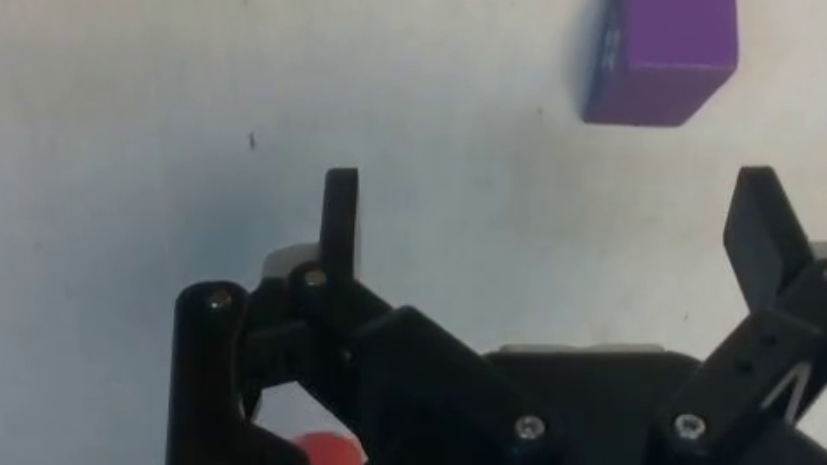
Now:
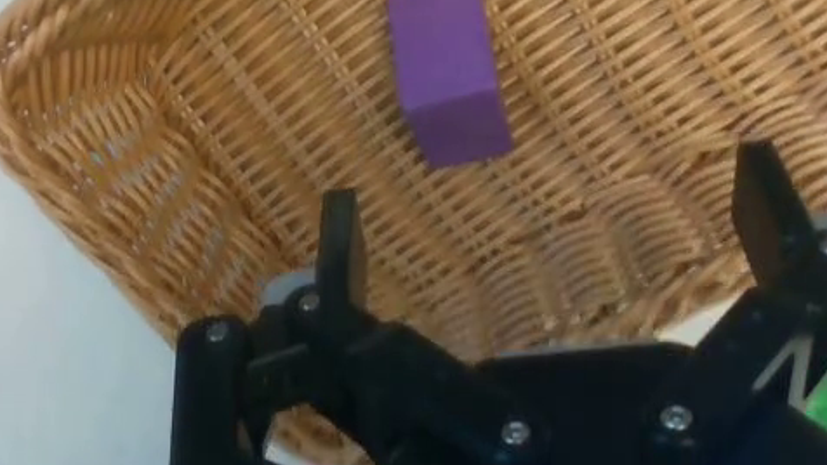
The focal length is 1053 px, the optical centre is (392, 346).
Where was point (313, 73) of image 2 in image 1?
out of view
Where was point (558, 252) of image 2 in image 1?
out of view
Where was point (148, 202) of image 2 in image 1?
out of view
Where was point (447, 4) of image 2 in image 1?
out of view
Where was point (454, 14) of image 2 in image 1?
out of view
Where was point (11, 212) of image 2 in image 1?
out of view
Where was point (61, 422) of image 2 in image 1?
out of view
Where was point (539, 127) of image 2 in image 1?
out of view
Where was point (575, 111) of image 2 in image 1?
out of view
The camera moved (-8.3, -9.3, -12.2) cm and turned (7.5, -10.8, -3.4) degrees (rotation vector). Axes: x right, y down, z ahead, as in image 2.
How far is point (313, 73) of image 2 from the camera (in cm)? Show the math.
Same point in image 1: out of view, so can't triangulate
Estimated depth ≈ 36.0 cm
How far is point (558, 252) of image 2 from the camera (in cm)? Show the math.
Same point in image 1: out of view, so can't triangulate
Estimated depth ≈ 36.2 cm
